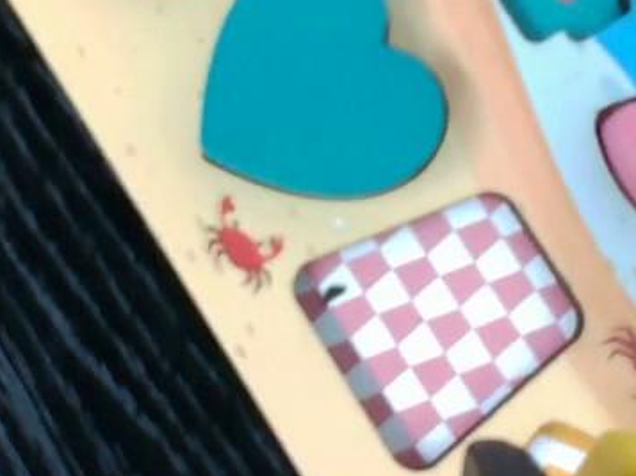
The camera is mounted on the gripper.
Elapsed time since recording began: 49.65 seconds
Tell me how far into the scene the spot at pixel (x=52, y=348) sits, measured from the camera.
16.1 cm.
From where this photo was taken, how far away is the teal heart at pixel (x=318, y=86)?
16.0 cm.
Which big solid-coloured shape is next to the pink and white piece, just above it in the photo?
The teal heart is next to the pink and white piece, just above it.
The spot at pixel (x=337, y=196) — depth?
16.0 cm.
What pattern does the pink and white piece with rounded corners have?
Checkered
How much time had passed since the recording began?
49.65 seconds had passed since the recording began.
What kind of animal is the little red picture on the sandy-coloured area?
A crab
